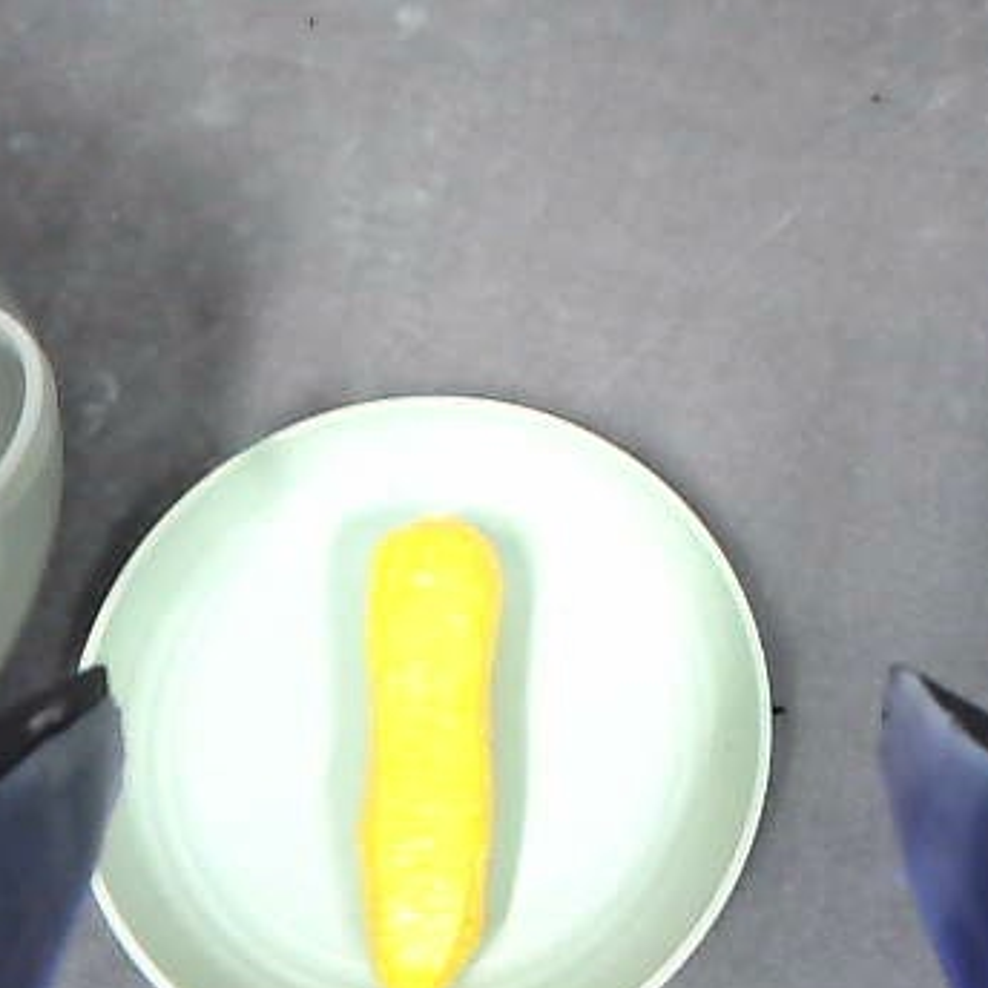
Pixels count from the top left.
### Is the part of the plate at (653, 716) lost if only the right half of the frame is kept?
No.

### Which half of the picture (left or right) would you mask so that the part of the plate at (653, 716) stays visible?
Left.

